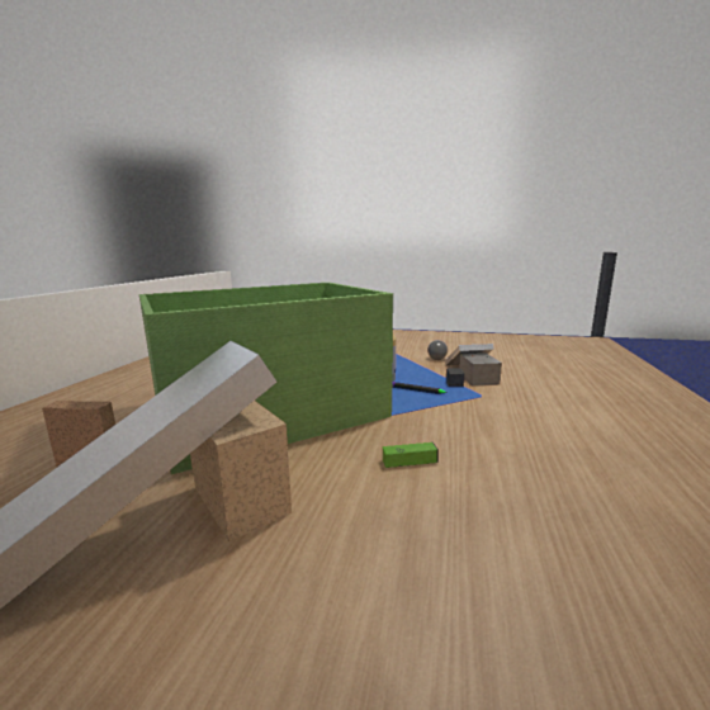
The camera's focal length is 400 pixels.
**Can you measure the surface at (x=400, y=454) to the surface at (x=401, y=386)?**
Roughly 9.3 inches.

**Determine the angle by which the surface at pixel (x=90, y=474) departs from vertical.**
Roughly 62°.

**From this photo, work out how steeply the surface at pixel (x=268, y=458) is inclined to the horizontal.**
Roughly 90°.

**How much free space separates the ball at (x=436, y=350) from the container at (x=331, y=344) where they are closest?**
Roughly 8.8 inches.

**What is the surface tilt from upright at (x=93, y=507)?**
Roughly 0°.

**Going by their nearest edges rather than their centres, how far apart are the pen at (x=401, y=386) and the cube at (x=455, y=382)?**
Roughly 1.3 inches.

